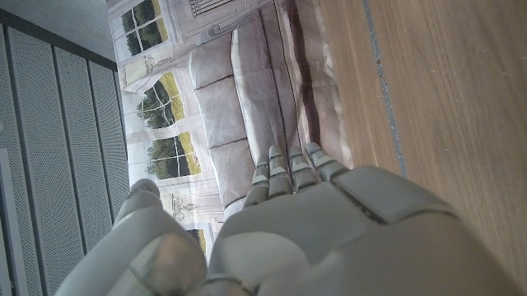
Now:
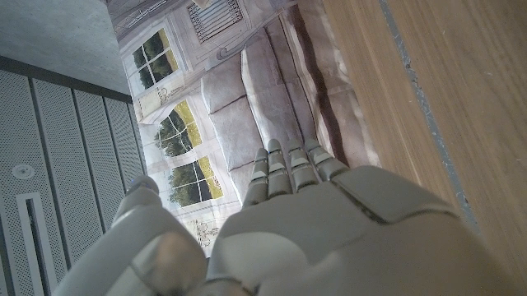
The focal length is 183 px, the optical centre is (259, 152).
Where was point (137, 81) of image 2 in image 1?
[124, 46]
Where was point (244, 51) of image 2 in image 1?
[236, 30]
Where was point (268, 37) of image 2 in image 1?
[260, 20]
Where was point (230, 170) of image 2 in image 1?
[210, 148]
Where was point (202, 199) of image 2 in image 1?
[180, 174]
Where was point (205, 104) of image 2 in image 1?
[191, 78]
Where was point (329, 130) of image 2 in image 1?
[310, 121]
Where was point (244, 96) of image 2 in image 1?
[231, 76]
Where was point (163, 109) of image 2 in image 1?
[148, 78]
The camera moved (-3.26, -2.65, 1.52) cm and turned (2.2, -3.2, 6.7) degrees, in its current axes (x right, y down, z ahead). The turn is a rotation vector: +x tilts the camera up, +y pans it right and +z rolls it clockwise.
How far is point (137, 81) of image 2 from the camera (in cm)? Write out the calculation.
Match in image 1: (124, 46)
Lens distortion: small, but non-square pixels can throw off triangulation
Depth by eye ≈ 78.1 cm
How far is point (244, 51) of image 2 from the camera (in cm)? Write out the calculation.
Match in image 1: (236, 30)
Lens distortion: small, but non-square pixels can throw off triangulation
Depth by eye ≈ 59.3 cm
